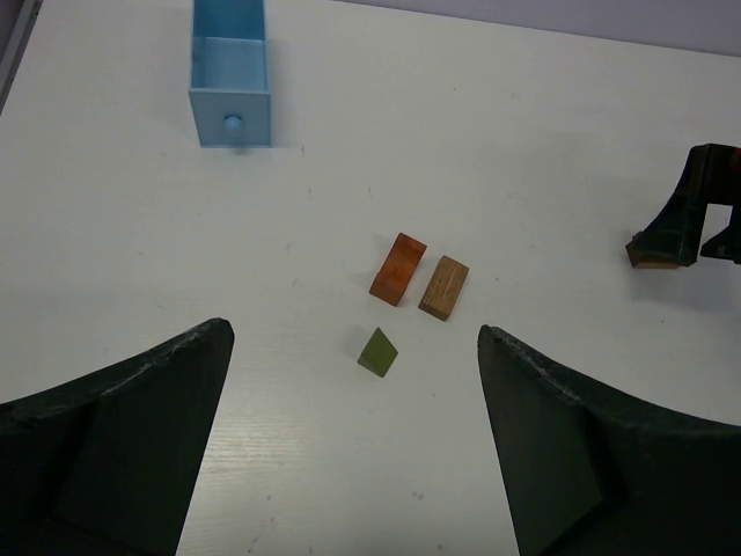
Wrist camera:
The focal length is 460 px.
**Question:** Give me the fingertip distance to the small red-brown block at [395, 275].
A: 46 centimeters
B: 28 centimeters
**Answer:** B

**Question:** distance from fingertips to the tan-brown rectangle at [444, 289]?
A: 30 centimeters
B: 57 centimeters
C: 15 centimeters
D: 8 centimeters
**Answer:** A

